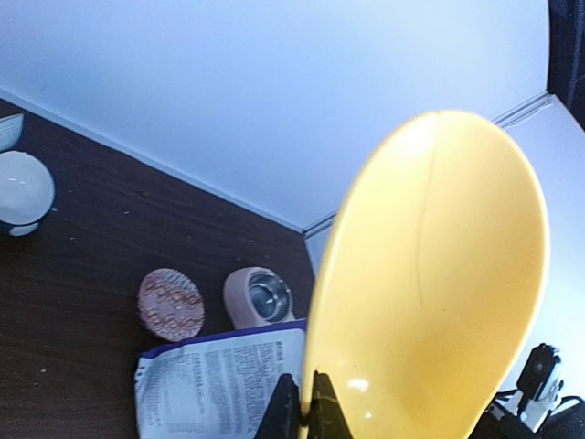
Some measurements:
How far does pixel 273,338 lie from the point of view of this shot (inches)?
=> Roughly 11.7 in.
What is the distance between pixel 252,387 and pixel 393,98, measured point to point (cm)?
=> Roughly 64.0 cm.
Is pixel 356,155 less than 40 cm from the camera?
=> No.
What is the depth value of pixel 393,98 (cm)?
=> Roughly 64.2 cm.
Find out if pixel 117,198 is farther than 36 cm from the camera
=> Yes.
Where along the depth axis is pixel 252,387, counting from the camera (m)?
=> Roughly 0.279 m.
